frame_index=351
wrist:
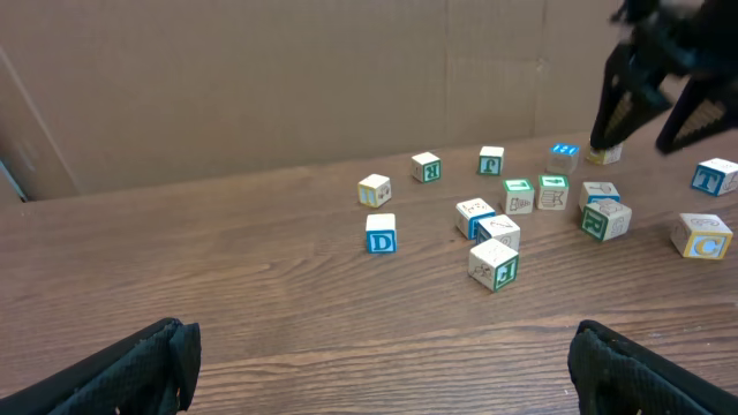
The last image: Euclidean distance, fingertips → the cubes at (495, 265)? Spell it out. twenty-five centimetres
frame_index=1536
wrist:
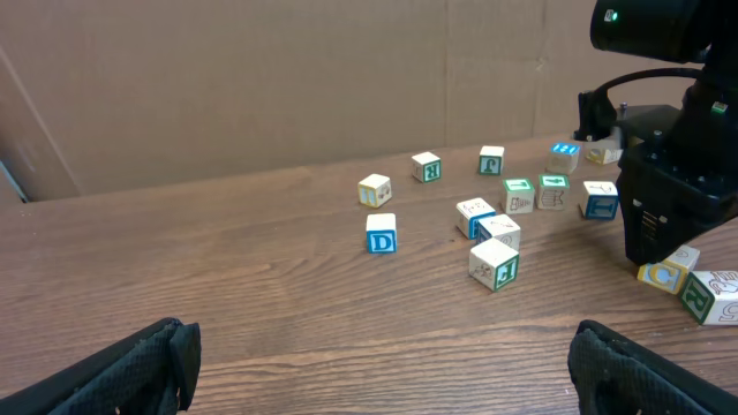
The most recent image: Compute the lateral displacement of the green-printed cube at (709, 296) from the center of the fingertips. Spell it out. right twenty-five centimetres
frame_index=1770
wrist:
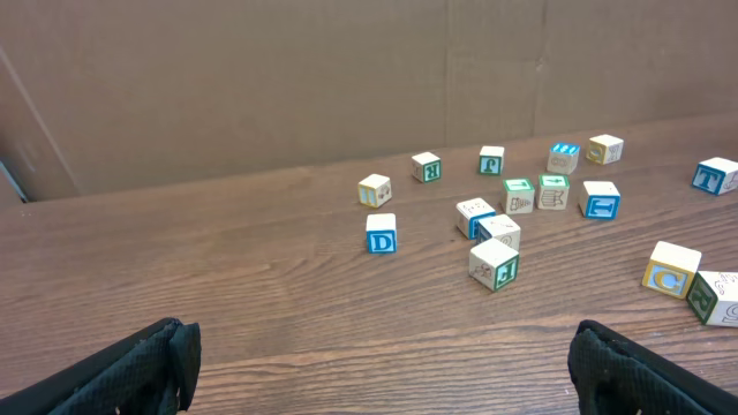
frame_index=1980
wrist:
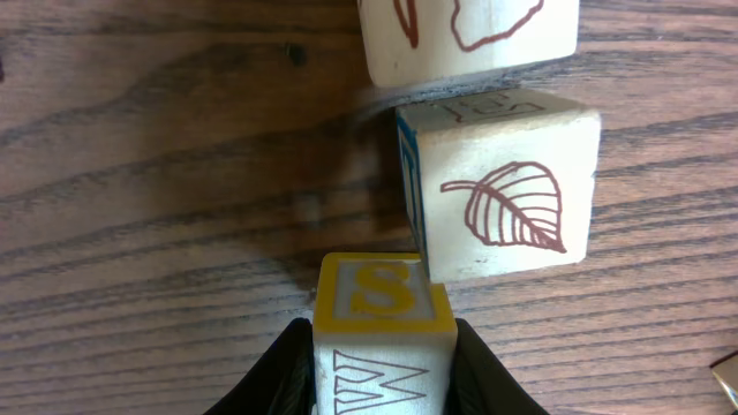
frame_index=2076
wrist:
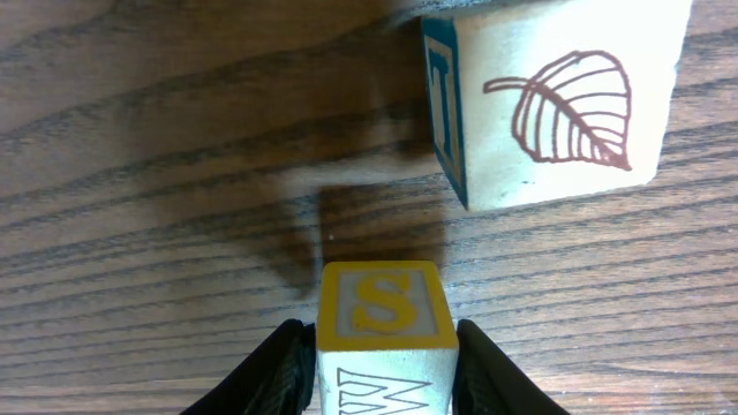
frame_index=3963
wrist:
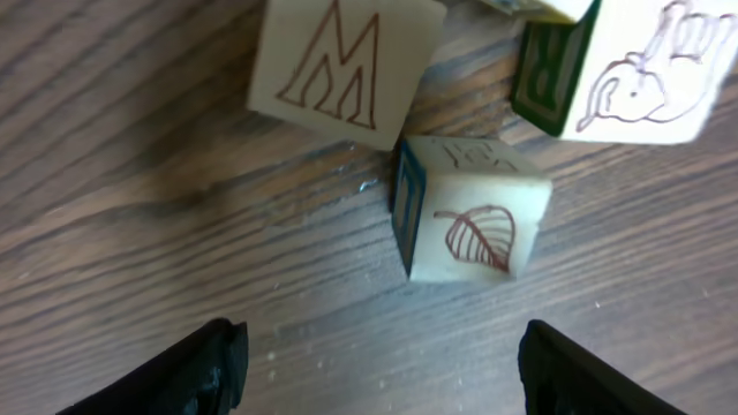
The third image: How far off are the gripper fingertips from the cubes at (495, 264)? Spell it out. twenty-five centimetres
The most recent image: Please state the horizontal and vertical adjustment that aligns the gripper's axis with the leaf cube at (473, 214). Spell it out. right two centimetres, up three centimetres
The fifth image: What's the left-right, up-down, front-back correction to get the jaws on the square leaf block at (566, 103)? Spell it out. right three centimetres, up six centimetres, back two centimetres
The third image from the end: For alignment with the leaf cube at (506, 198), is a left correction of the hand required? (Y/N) N
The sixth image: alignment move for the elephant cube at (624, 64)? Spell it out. right five centimetres, up seven centimetres
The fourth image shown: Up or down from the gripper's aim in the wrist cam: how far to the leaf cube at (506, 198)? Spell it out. up five centimetres
